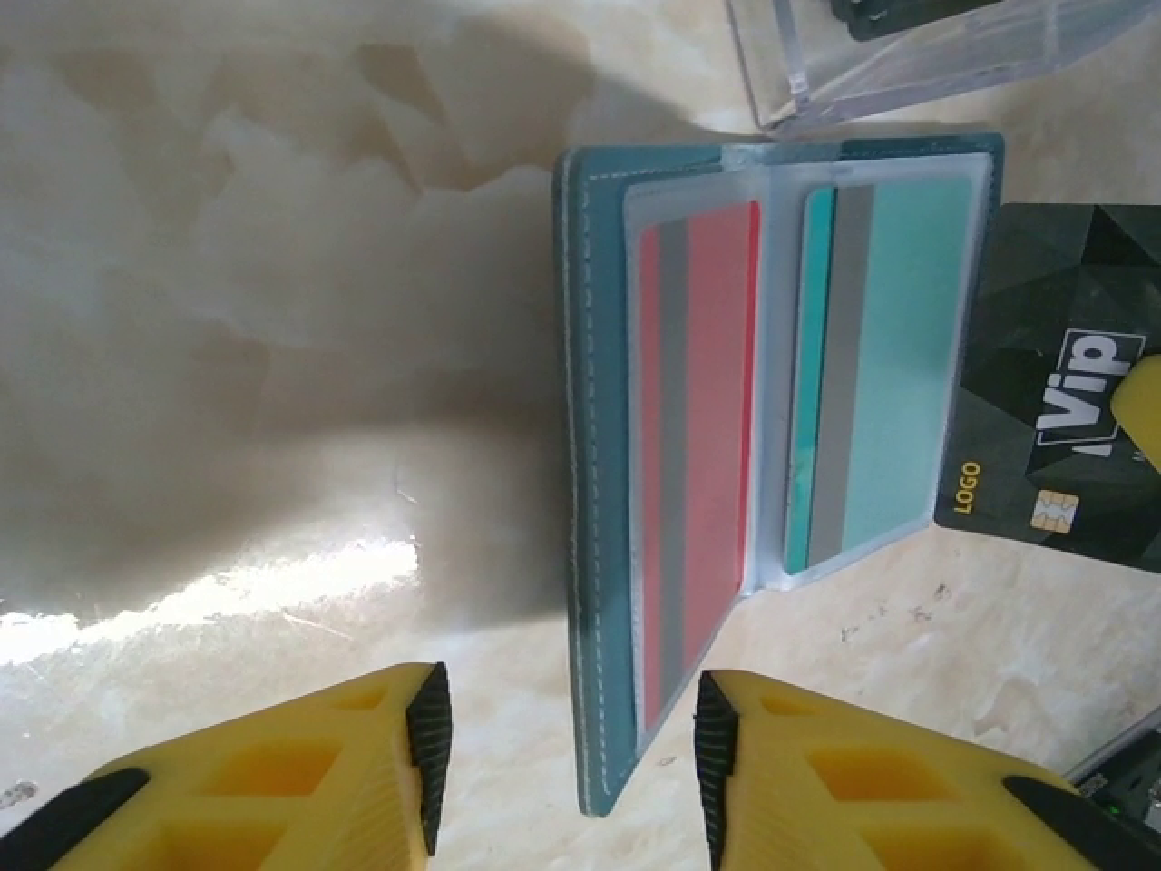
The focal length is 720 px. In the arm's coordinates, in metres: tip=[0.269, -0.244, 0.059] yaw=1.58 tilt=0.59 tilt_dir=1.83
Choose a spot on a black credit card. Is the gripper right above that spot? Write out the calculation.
Black credit card: at (1062, 381)
Where the gripper would land: (435, 561)
Offset right in the image ≈ 0.144 m
Offset up in the image ≈ 0.024 m
Image right, in the arm's axes = (cos(yaw), sin(yaw)) = (cos(1.58), sin(1.58)) = (-0.009, 1.000)
Image up, in the arm's axes = (-sin(yaw), cos(yaw)) = (-1.000, -0.009)
Move = offset right × image right + offset up × image up = 0.144 × (-0.009, 1.000) + 0.024 × (-1.000, -0.009) = (-0.025, 0.144) m
New position = tip + move = (0.269, -0.244) + (-0.025, 0.144) = (0.244, -0.100) m
Distance to move = √((-0.025)² + 0.144²) = 0.146 m
Lined up (within 0.02 m)? 0.146 ≥ 0.02, so no
